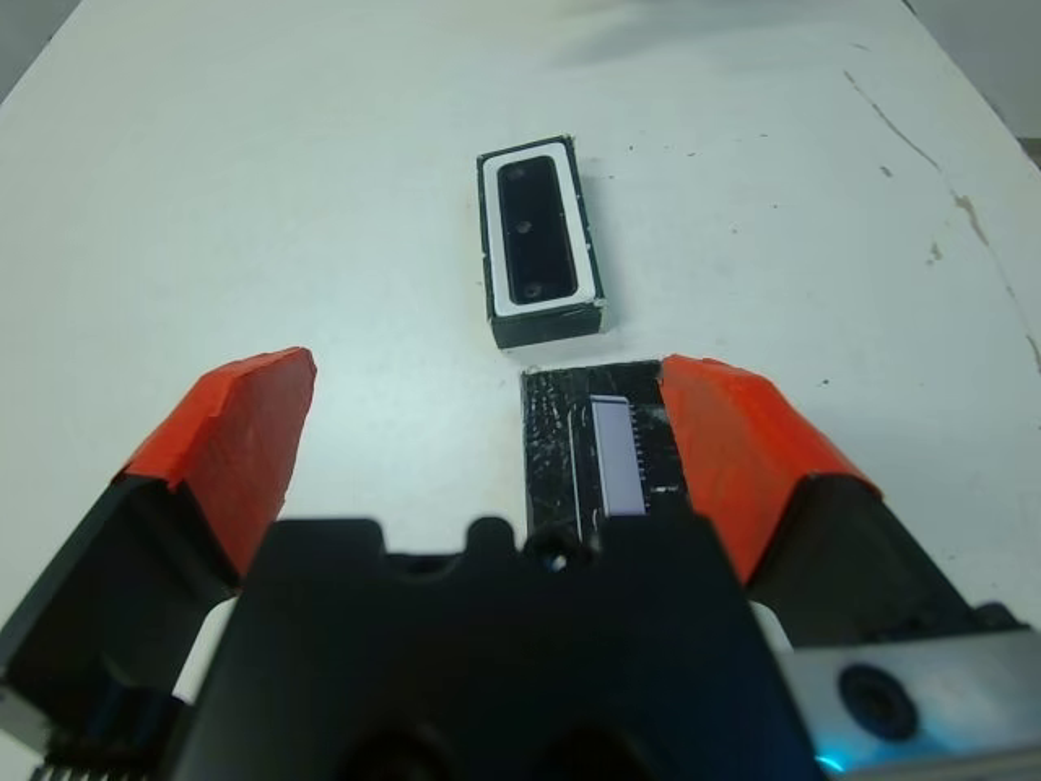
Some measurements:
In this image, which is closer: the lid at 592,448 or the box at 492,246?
The lid is closer to the camera.
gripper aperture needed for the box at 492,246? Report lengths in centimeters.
It's about 4.6 cm across.
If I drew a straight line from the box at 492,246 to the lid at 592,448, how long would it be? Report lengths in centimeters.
Estimated: 10.7 cm.
